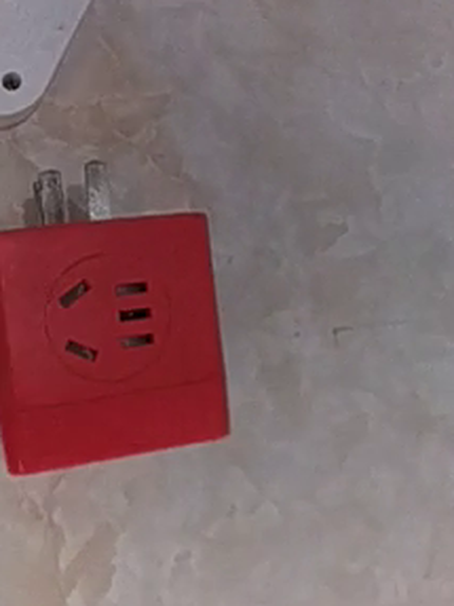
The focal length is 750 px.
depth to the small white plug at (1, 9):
8.4in
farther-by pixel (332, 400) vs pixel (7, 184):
1.5in
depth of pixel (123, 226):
7.2in
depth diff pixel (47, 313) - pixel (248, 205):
-3.3in
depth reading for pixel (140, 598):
9.3in
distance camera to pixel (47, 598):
8.9in
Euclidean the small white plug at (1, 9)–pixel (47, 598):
7.4in
